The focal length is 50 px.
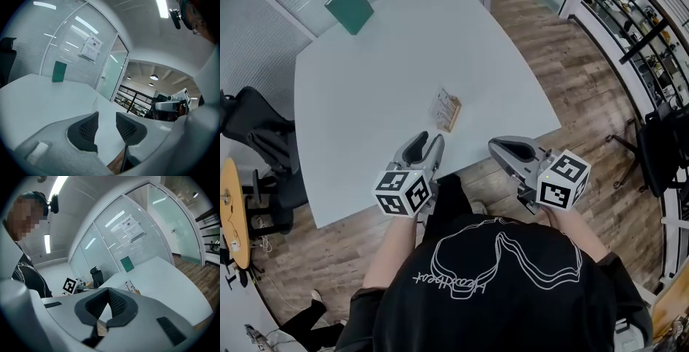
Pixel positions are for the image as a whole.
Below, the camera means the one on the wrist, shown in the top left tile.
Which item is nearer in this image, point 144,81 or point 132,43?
point 132,43

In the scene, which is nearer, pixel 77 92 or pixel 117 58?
pixel 77 92

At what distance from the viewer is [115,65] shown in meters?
2.117

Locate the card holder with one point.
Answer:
(95,102)

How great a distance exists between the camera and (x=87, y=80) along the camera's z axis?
1038 millimetres

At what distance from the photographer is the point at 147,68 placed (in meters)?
4.122

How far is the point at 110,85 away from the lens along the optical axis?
7.200 ft

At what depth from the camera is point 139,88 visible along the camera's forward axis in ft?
17.630

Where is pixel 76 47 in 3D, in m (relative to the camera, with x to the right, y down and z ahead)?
(-0.552, -0.658, 0.658)

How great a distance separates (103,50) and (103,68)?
0.412m

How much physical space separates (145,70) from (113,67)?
4.391m

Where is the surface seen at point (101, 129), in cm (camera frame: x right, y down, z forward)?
(-3.6, 21.1, 21.3)

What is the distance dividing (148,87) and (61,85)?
256.83 inches

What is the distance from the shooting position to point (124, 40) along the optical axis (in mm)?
1336

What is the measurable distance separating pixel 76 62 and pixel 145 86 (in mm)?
6257

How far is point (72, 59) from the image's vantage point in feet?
2.312

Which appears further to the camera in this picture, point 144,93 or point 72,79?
point 144,93

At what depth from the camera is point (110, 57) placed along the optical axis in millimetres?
2238
